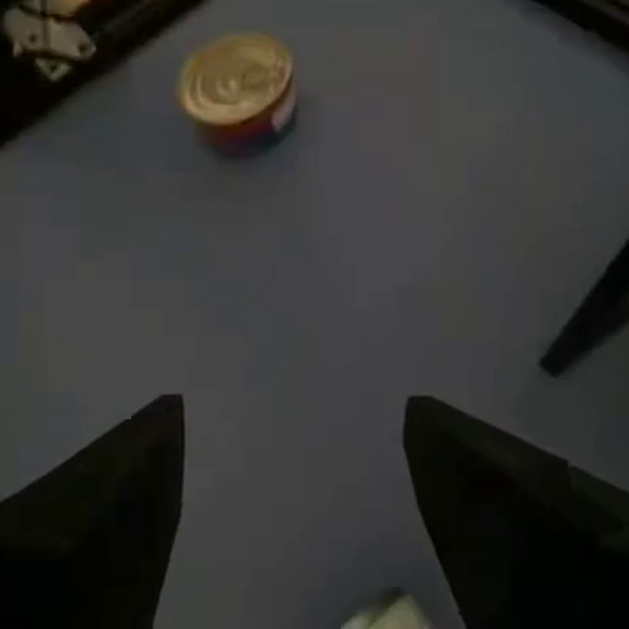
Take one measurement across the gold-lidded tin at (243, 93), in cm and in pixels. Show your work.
Real size ≈ 8.5 cm
Endpoints: (179, 93), (294, 93)
Size in pixels = 294 - 179 = 115 px
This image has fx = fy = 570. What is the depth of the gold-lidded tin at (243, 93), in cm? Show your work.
Depth = focal length * real size / size in pixels = 570 * 8.5 / 115 = 42.1 cm
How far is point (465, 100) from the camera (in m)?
0.402
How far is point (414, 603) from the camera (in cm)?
29.0
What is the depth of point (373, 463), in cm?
32.3
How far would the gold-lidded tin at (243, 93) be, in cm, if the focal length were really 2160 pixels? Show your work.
Depth = focal length * real size / size in pixels = 2160 * 8.5 / 115 = 159.7 cm
